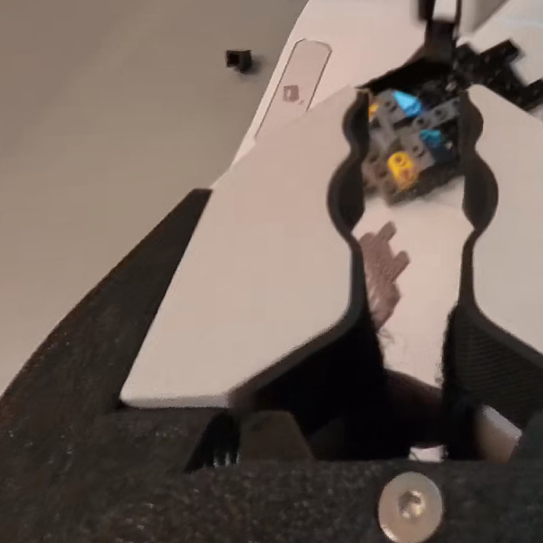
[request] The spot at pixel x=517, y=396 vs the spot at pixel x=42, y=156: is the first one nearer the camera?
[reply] yes
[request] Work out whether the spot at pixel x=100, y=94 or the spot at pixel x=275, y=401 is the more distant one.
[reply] the spot at pixel x=100, y=94
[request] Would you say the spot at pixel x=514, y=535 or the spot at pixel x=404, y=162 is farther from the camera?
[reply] the spot at pixel x=404, y=162
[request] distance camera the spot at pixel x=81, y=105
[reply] 272 millimeters
